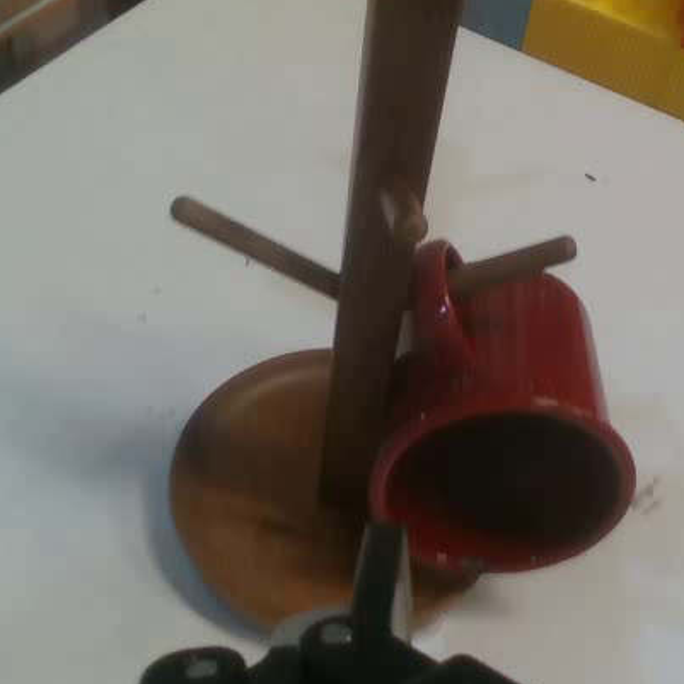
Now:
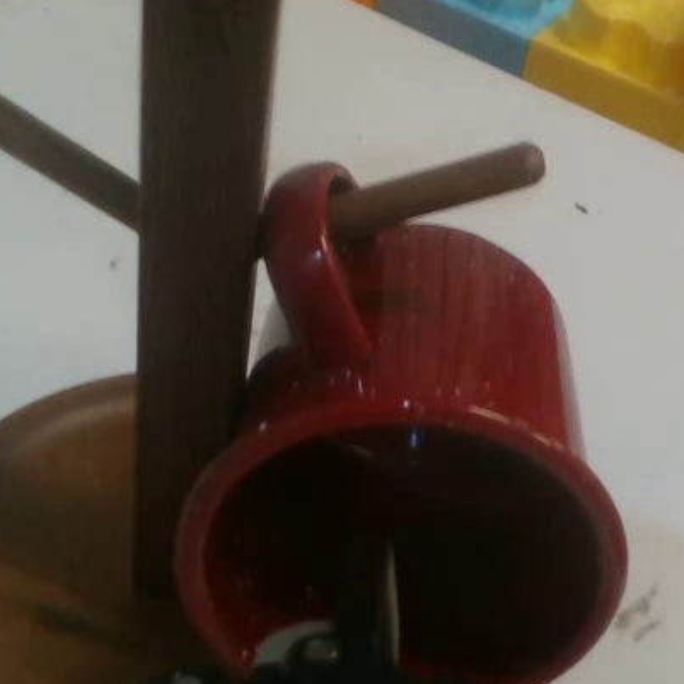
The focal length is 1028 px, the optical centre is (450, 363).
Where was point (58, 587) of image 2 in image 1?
[268, 505]
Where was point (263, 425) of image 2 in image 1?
[421, 414]
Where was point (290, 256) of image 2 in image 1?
[427, 311]
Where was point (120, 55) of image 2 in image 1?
[213, 73]
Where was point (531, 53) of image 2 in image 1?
[534, 0]
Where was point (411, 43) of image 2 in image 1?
hidden
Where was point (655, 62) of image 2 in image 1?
[646, 3]
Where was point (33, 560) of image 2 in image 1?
[249, 488]
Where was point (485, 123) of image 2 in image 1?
[508, 105]
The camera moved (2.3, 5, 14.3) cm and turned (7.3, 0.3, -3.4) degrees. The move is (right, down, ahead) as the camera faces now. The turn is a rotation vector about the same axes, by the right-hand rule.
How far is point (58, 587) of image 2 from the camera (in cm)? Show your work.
Same point in image 1: (268, 505)
Lens distortion: small
With the camera's turn undone = (268, 505) rotated by (-7.3, -0.3, 3.4) degrees = (245, 630)
Parallax in x = 245 - 58 = 187 px
Pixels from centre = 245 - 450 = -205 px
Depth = (focal length × move right - pixels from centre × move ahead) / parallax = (1028 × 2.3 - (-205) × 14.3) / 187 = (2364.4 - (-2931.5)) / 187 = 5295.9 / 187 = 28.3 cm
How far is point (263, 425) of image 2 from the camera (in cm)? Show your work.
Same point in image 1: (421, 414)
Lens distortion: small
With the camera's turn undone = (421, 414) rotated by (-7.3, -0.3, 3.4) degrees = (408, 545)
Parallax in x = 408 - 263 = 145 px
Pixels from centre = 408 - 450 = -42 px
Depth = (focal length × move right - pixels from centre × move ahead) / parallax = (1028 × 2.3 - (-42) × 14.3) / 145 = (2364.4 - (-600.6)) / 145 = 2965 / 145 = 20.4 cm
